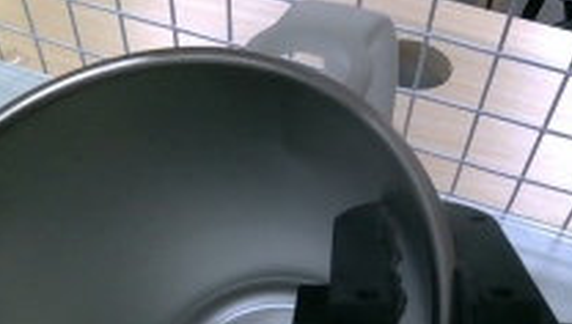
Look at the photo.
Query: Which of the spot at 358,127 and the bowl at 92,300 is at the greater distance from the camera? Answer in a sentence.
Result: When the spot at 358,127 and the bowl at 92,300 are compared by camera distance, the farther is the bowl at 92,300.
